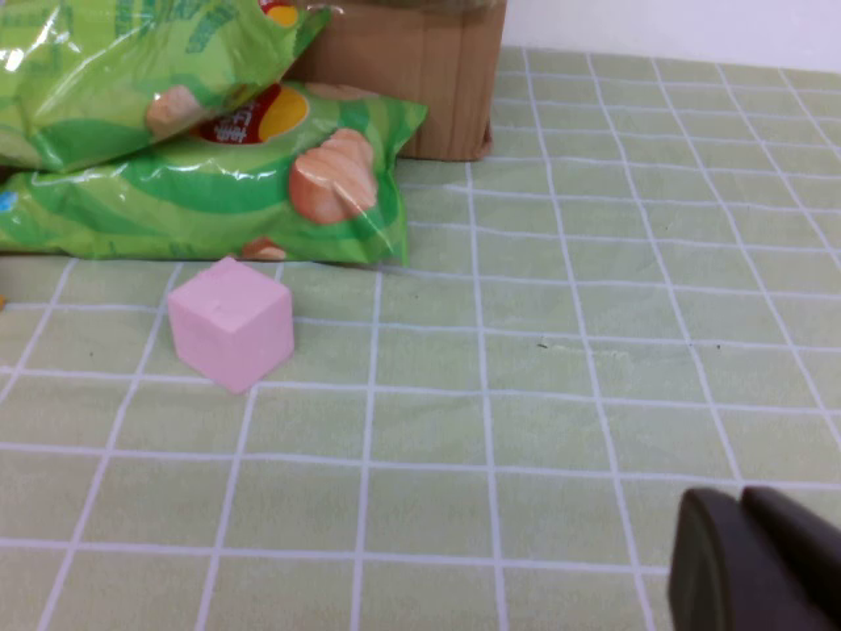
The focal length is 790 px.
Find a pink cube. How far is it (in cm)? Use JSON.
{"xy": [231, 312], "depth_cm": 30.9}
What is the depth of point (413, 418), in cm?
32.1
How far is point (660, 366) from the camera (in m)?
0.355
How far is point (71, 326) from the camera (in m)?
0.347
